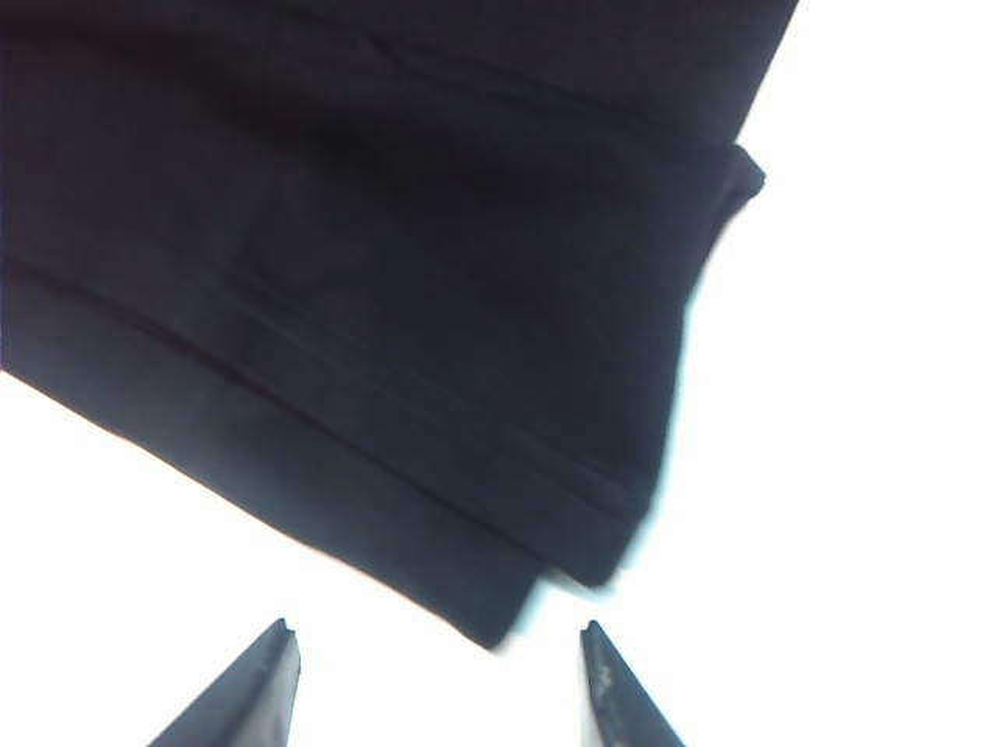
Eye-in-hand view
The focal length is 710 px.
<question>How much should the claw move across and up or down to aim at the dark fabric seen at (371, 279)?
A. 2.5 centimetres left, then 1.3 centimetres up
B. 2.5 centimetres right, then 1.3 centimetres up</question>
<answer>A</answer>
<question>What distance along the pointing axis separates the jaws from the dark fabric seen at (371, 279)?
A. 9.0 centimetres
B. 6.0 centimetres</question>
<answer>A</answer>
